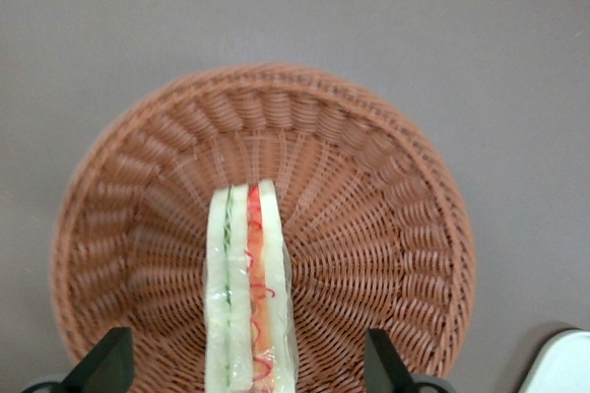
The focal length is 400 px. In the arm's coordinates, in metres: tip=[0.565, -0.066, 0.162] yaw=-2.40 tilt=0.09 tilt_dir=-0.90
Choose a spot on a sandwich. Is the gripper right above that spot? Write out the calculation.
Sandwich: at (250, 311)
Going straight down, the gripper lands at: (259, 289)
Error right in the image ≈ -0.005 m
Error up in the image ≈ -0.010 m
Image right, in the arm's axes = (cos(yaw), sin(yaw)) = (cos(-2.40), sin(-2.40)) = (-0.737, -0.675)
Image up, in the arm's axes = (-sin(yaw), cos(yaw)) = (0.675, -0.737)
Move = error right × image right + error up × image up = -0.005 × (-0.737, -0.675) + (-0.010) × (0.675, -0.737) = (-0.003, 0.011) m
New position = tip + move = (0.565, -0.066) + (-0.003, 0.011) = (0.562, -0.055) m
Distance to move = √((-0.003)² + 0.011²) = 0.011 m
Lined up (within 0.02 m)? 0.011 < 0.02, so yes
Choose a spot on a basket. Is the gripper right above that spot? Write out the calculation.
Basket: at (380, 164)
Going straight down, the gripper lands at: (259, 289)
Error right in the image ≈ 0.087 m
Error up in the image ≈ 0.076 m
Image right, in the arm's axes = (cos(yaw), sin(yaw)) = (cos(-2.40), sin(-2.40)) = (-0.737, -0.675)
Image up, in the arm's axes = (-sin(yaw), cos(yaw)) = (0.675, -0.737)
Move = error right × image right + error up × image up = 0.087 × (-0.737, -0.675) + 0.076 × (0.675, -0.737) = (-0.013, -0.115) m
New position = tip + move = (0.565, -0.066) + (-0.013, -0.115) = (0.552, -0.181) m
Distance to move = √((-0.013)² + (-0.115)²) = 0.116 m
Lined up (within 0.02 m)? 0.116 ≥ 0.02, so no
